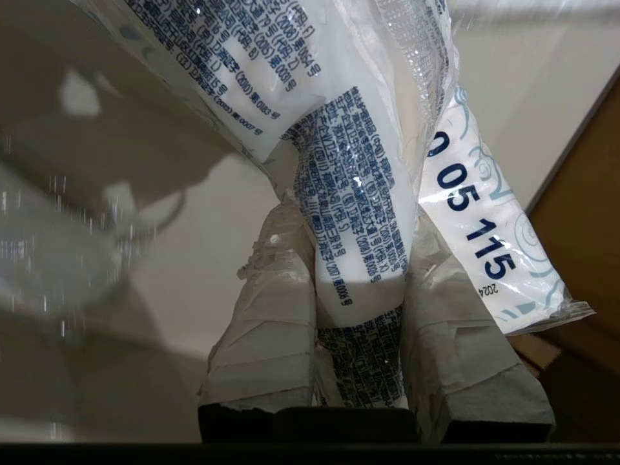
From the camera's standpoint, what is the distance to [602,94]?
318mm

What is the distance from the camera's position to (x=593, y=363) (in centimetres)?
25.8

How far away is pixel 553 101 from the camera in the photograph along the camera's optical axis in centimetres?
29.8

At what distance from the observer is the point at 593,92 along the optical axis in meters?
0.313

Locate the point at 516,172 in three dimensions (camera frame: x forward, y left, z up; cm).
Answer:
(30.7, -15.6, 4.6)

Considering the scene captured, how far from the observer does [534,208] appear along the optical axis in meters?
0.336

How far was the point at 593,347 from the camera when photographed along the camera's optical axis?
260 mm

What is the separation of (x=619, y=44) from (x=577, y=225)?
0.143 meters

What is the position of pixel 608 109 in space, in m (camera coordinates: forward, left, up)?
(0.316, -0.234, 0.096)

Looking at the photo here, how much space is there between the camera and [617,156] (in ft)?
0.967

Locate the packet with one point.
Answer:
(353, 194)

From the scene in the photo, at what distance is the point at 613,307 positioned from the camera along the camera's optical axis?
25.9 cm
